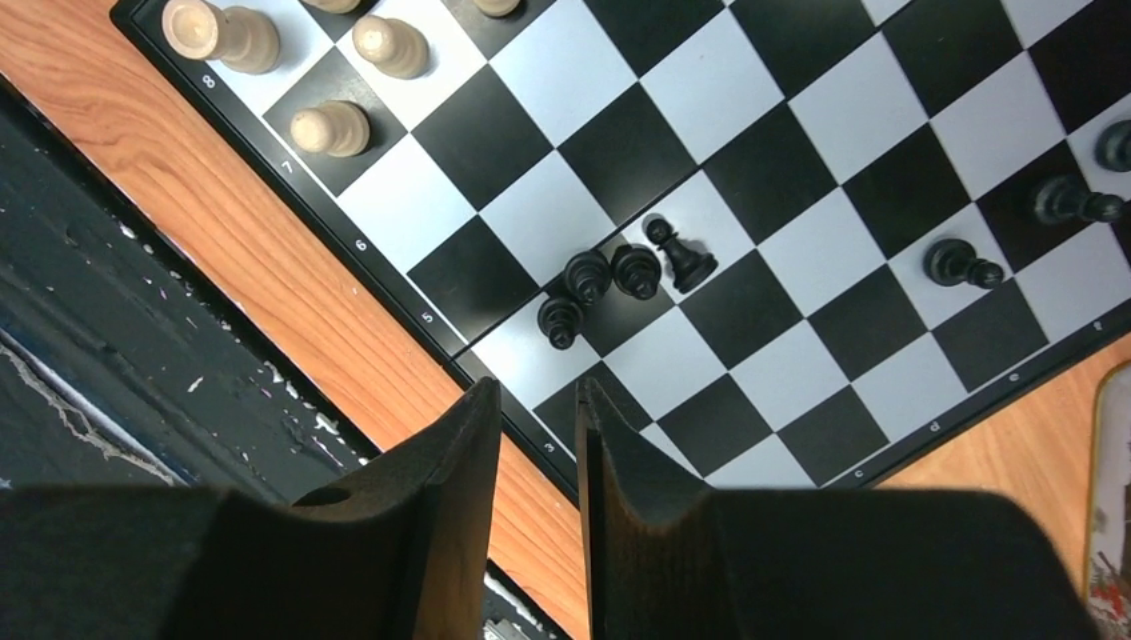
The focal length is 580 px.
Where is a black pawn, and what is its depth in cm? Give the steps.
Pixel: (692, 266)
Edges: (667, 222), (701, 282)
Size in pixels = √((701 - 667)² + (282 - 222)²) = 69 px
True size ≈ 2.2 cm
Depth = focal length · true size / size in pixels = 580 · 2.2 / 69 = 18.5 cm
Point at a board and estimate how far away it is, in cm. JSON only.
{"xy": [834, 134], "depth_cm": 17.5}
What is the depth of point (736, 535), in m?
0.032
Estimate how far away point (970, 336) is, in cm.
19.7
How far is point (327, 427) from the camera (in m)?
0.225
